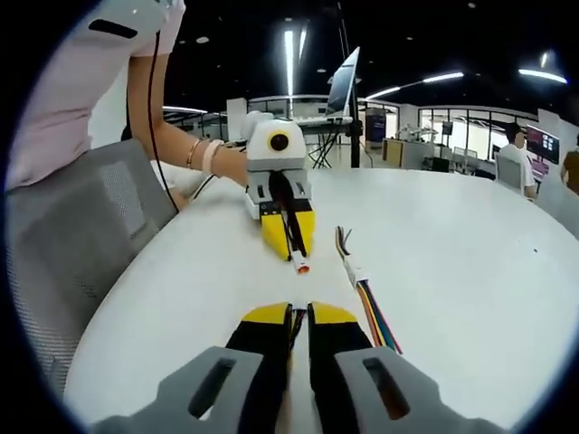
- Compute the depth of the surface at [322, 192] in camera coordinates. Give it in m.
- 0.358 m
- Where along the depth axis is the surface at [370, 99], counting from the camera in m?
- 4.741 m
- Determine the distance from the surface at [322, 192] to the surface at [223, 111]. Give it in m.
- 5.969 m
